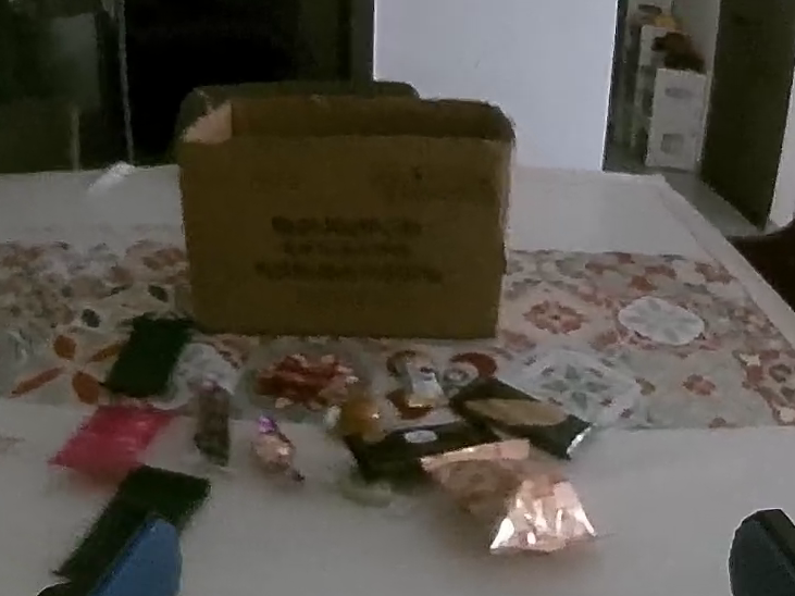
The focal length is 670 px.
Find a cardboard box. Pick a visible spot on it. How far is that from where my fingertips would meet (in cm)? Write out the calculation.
Where the fingertips would meet: at (463, 498), depth ≈ 12.9 cm
Cardboard box: at (334, 214), depth ≈ 44.0 cm
Forward = object depth - fingertip depth = 44.0 - 12.9 = 31.1 cm
Right of the fingertips ≈ -8.3 cm
Down from the fingertips ≈ -10.2 cm
Total distance = √(forward² + right² + down²) = √(31.1² + (-8.3)² + (-10.2)²) = 33.8 cm
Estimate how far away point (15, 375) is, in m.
0.418
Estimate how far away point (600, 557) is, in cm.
31.0
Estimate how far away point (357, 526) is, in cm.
32.3
